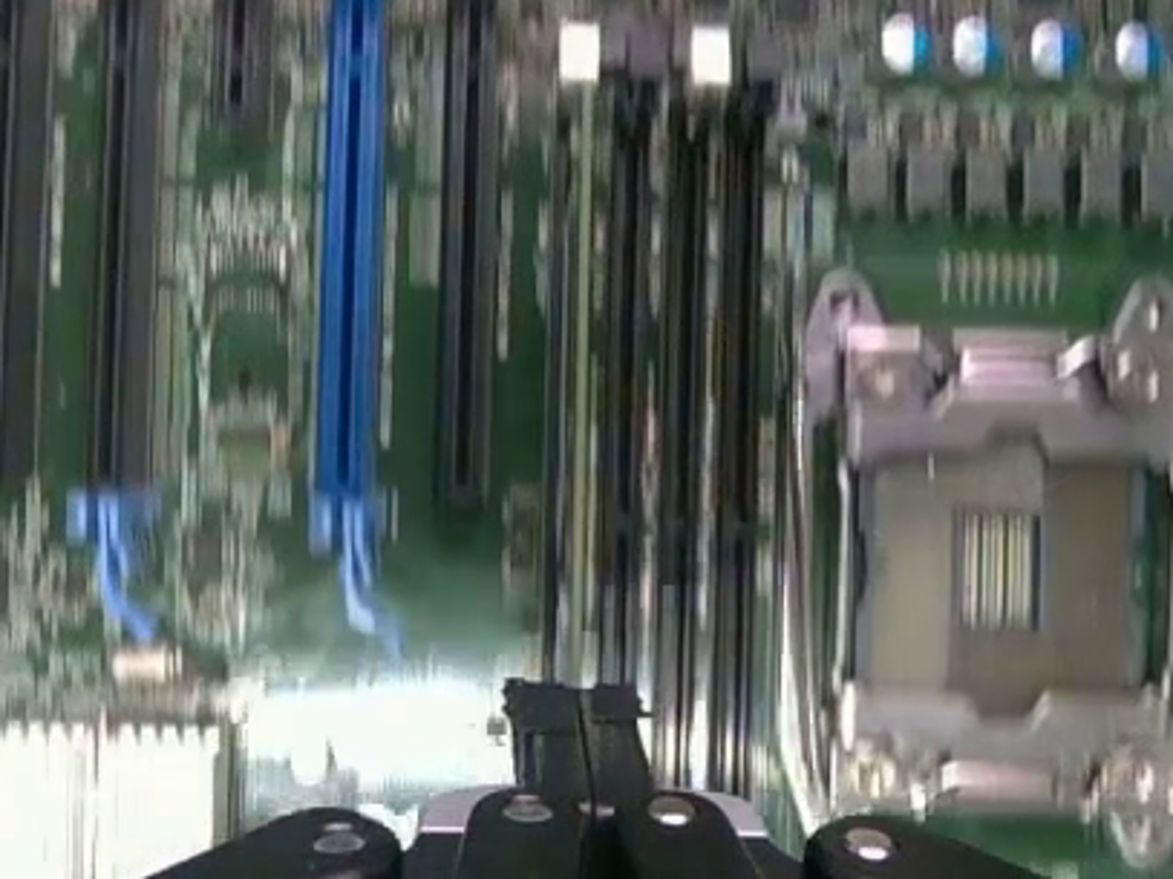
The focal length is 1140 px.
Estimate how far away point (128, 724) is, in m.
0.20
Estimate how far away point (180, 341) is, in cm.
20.4
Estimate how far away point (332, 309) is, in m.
0.20
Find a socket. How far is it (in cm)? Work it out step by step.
Pixel: (998, 560)
Edge pixels: (1009, 328), (1045, 814)
Size in the image = sqrt((1045 - 1009)^2 + (814 - 328)^2) = 487 px
Physical size: about 8.5 cm
Depth = focal length * physical size / size in the image = 1140 * 8.5 / 487 = 19.9 cm
